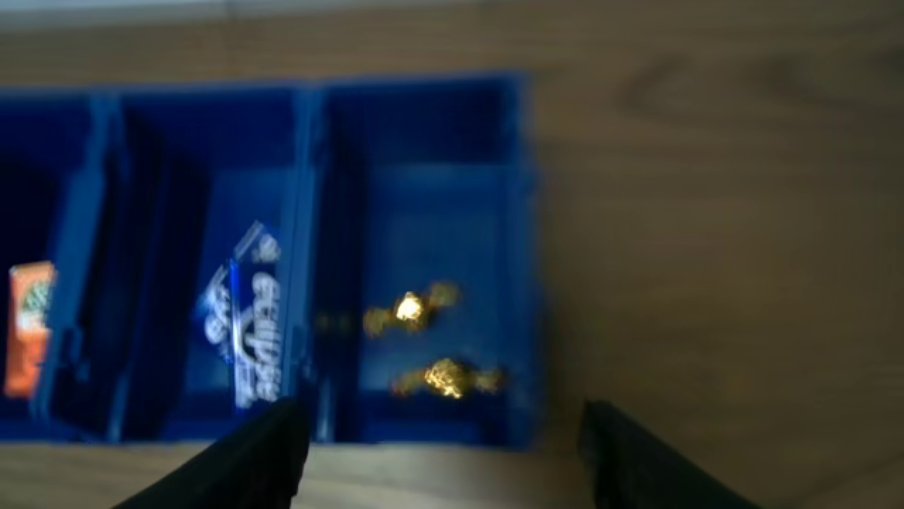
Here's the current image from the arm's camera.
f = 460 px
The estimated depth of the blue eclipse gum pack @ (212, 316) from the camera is 24.7 centimetres.
